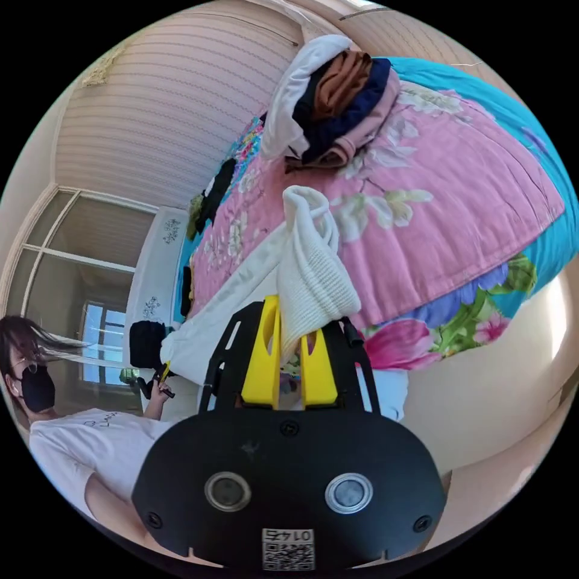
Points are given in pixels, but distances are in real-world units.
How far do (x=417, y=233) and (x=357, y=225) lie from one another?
0.418ft

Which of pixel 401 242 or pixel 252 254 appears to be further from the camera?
pixel 252 254

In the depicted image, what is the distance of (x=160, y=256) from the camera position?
197.8cm

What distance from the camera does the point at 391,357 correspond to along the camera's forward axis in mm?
294

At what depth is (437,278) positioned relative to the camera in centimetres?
20.3

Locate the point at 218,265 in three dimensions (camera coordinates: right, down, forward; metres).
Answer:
(-0.424, -0.174, 0.926)

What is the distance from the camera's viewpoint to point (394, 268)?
0.850 ft

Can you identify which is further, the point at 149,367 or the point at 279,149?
the point at 149,367

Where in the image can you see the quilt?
[434, 211]

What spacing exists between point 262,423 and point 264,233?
1.916ft

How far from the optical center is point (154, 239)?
1961 mm

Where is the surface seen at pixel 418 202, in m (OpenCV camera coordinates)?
(0.228, -0.165, 0.223)

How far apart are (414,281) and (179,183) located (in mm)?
3083

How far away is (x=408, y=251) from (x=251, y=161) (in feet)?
3.75

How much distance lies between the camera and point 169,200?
211.3cm

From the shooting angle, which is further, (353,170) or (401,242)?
(353,170)

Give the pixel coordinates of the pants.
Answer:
[310, 271]

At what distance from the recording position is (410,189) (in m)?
0.23

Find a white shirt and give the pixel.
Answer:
[90, 446]

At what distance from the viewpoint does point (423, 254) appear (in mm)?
219
